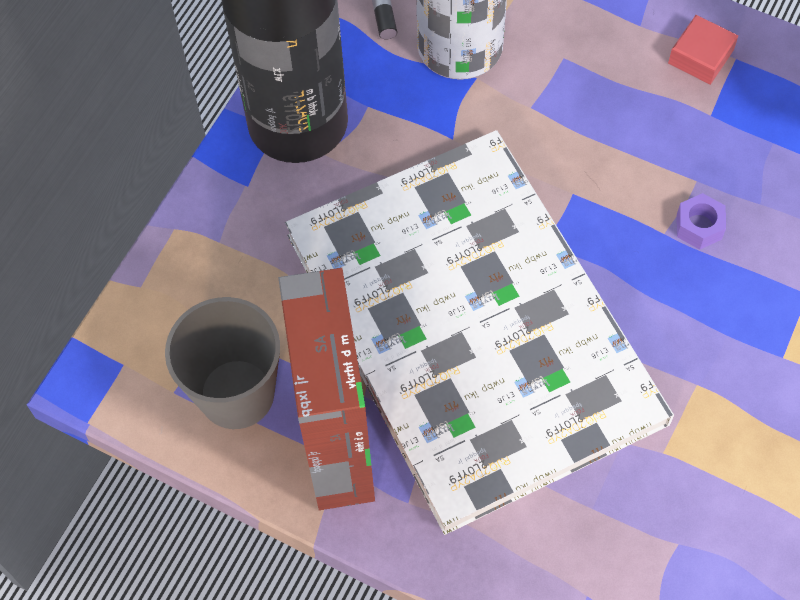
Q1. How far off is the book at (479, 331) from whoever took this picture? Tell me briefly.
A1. The book at (479, 331) sits about 0.984 meters away.

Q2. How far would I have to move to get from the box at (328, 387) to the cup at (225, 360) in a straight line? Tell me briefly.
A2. Straight line: 0.202 meters.

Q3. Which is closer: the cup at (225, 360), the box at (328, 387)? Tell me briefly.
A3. The box is nearer the lens.

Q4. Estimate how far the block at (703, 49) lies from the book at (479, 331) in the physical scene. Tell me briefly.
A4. 0.288 meters or so.

